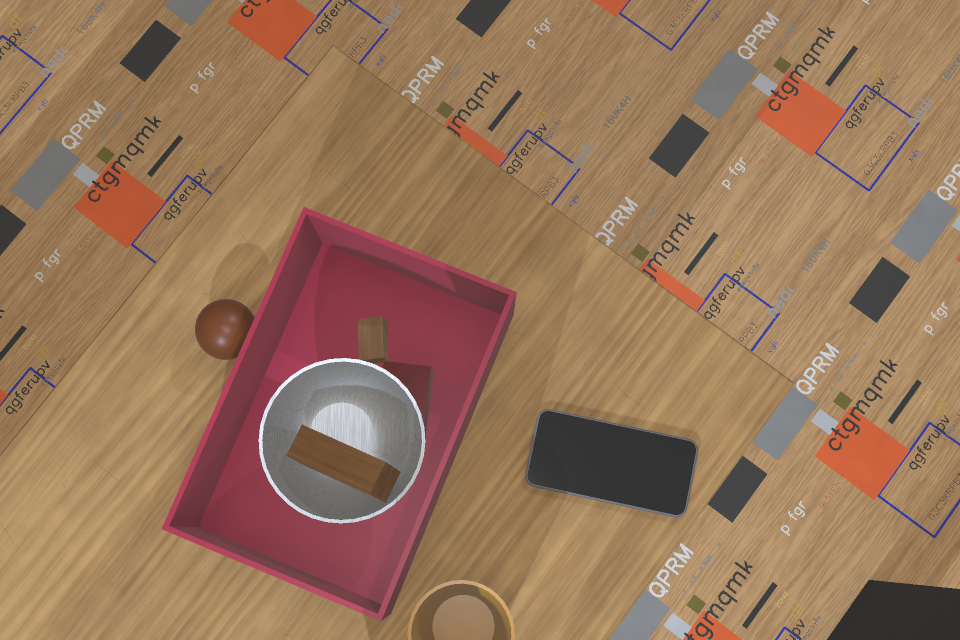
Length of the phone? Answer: Roughly 0.5 feet.
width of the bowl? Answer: Roughly 0.5 feet.
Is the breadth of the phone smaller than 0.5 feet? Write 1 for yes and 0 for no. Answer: 1
